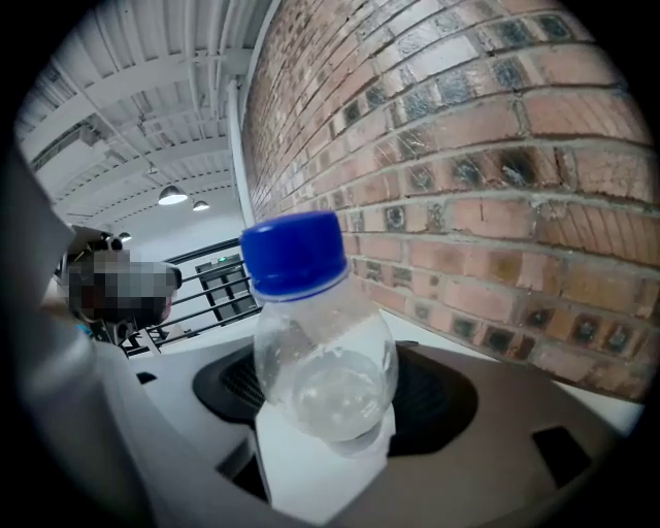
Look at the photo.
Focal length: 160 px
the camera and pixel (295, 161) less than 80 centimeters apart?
yes
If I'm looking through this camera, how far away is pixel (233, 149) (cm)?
approx. 106 centimeters
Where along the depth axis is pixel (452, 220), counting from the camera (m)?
approx. 0.19 meters
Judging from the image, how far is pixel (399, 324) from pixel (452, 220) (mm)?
approx. 238 millimeters
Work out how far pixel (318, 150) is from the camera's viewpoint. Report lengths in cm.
approx. 41 centimeters
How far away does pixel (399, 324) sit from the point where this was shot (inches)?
approx. 12 inches
